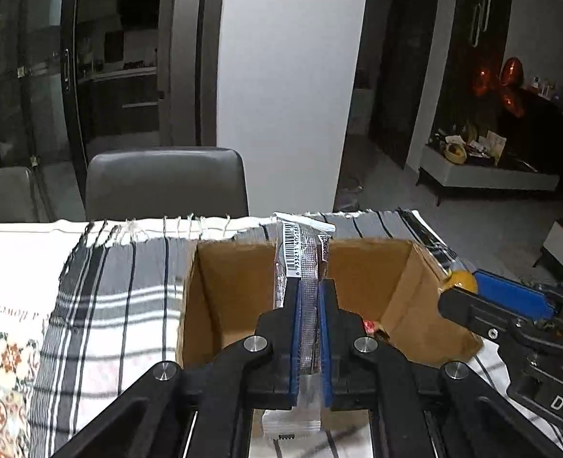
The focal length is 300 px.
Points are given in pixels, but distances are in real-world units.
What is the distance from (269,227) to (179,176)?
0.22m

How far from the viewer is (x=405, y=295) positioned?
0.31 m

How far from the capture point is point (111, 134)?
282.1 cm

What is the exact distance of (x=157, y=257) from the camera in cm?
47.1

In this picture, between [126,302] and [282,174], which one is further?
[282,174]

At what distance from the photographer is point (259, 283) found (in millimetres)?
306

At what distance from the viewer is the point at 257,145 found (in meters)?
1.29

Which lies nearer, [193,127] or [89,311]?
[89,311]

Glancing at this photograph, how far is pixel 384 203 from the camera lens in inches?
82.65

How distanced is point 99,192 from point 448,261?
0.73 m

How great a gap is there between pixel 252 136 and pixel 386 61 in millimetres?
2431

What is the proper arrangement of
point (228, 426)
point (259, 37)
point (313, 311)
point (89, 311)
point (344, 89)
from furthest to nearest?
point (344, 89) > point (259, 37) > point (89, 311) > point (313, 311) > point (228, 426)

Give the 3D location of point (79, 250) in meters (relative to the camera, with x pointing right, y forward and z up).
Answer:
(-0.382, 0.461, -0.045)

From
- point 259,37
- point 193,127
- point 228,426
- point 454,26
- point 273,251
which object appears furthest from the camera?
point 454,26

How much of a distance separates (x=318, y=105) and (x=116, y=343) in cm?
119.4

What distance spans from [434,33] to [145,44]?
3050 millimetres

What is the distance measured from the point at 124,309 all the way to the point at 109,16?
11.914 feet

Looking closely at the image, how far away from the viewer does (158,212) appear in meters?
0.59

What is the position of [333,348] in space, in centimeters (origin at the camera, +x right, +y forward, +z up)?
(1.5, 8.0, -3.5)

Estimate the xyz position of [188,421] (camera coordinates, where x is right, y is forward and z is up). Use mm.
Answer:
(-27, 66, -53)

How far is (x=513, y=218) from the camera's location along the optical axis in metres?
2.08

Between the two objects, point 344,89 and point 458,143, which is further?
point 458,143

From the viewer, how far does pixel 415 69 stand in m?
2.27
